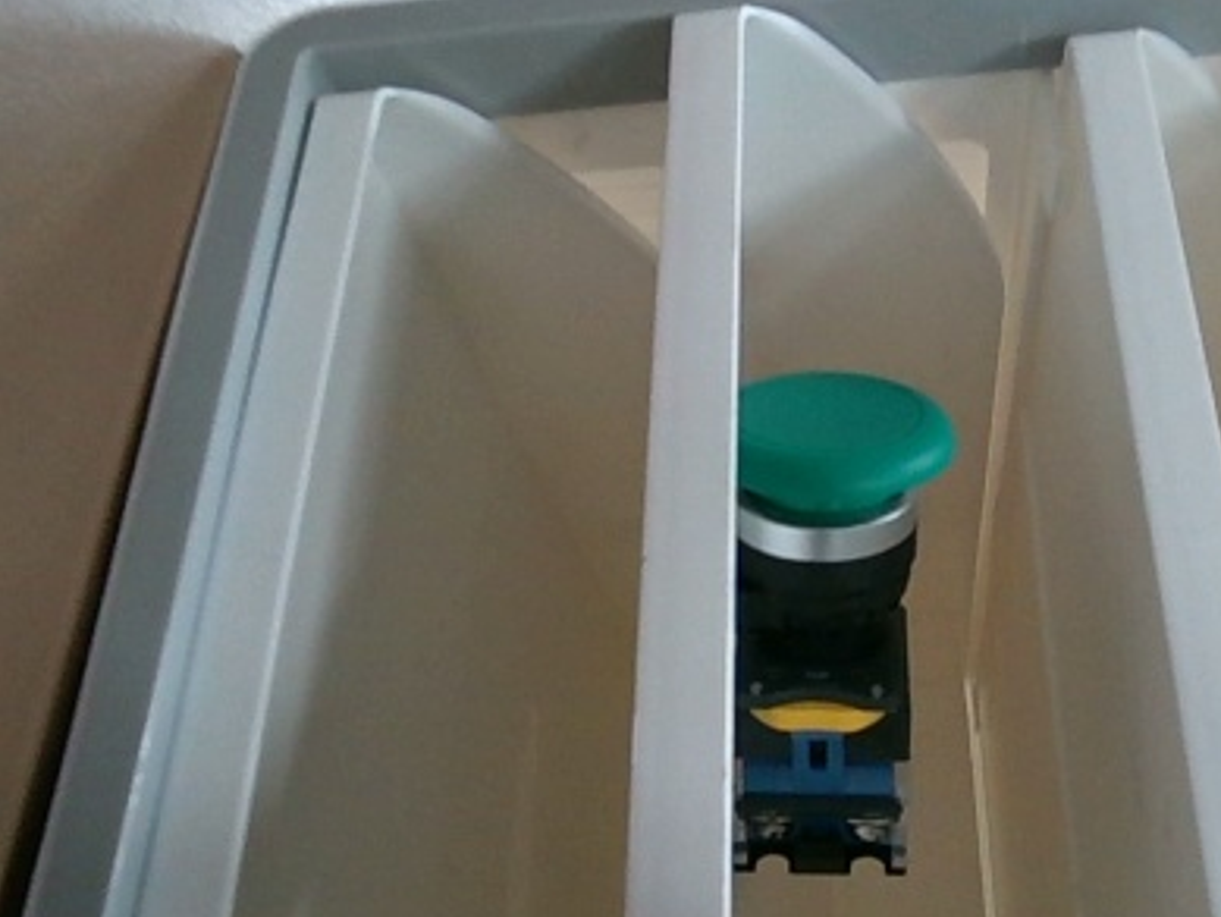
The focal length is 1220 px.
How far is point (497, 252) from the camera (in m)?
0.237
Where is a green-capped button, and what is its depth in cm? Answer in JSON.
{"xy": [830, 444], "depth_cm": 17.3}
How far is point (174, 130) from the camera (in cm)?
19.3
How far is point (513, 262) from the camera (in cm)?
24.1
